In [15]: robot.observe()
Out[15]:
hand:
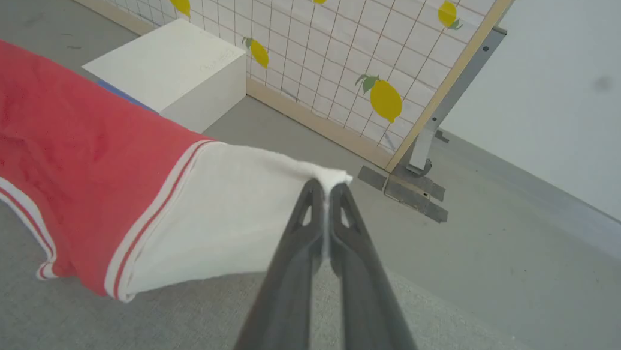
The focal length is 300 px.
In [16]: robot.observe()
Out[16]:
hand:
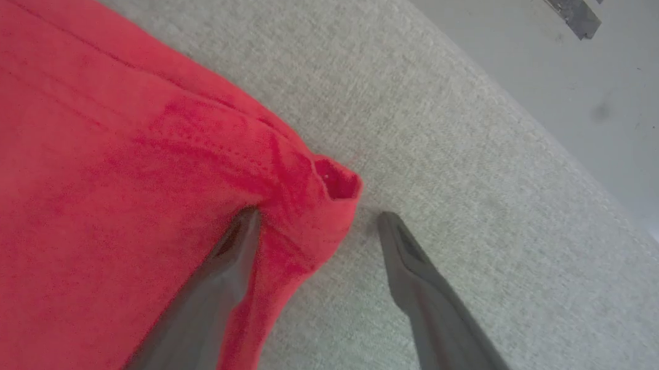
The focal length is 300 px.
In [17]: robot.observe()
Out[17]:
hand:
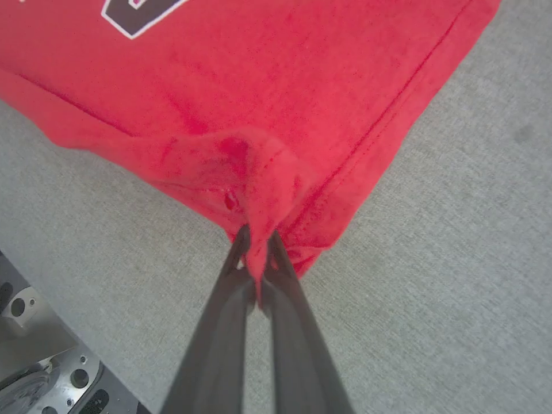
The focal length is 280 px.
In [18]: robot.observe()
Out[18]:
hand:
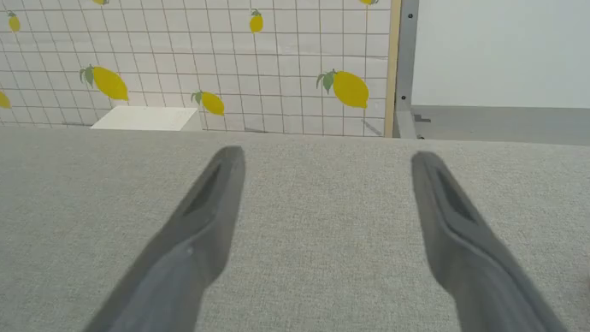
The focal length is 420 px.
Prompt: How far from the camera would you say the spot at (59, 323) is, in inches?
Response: 11.2

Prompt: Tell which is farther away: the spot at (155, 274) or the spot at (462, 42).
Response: spot at (462, 42)

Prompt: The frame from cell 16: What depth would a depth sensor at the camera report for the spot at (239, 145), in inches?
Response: 4.2

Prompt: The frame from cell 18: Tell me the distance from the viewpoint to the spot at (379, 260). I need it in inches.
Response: 12.2

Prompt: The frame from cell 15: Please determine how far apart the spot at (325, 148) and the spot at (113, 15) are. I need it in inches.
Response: 32.7

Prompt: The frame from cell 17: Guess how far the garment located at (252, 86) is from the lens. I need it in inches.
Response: 5.9

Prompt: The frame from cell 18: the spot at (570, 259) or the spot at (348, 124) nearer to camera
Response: spot at (570, 259)

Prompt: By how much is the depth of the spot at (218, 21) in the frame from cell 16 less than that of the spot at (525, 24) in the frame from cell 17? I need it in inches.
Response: 2.4

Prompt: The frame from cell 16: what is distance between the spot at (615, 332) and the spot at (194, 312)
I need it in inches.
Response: 7.5

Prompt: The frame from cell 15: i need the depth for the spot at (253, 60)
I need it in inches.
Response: 30.4

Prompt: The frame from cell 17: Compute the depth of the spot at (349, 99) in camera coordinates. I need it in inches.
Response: 5.7

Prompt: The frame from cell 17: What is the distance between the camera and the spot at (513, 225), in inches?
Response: 5.9

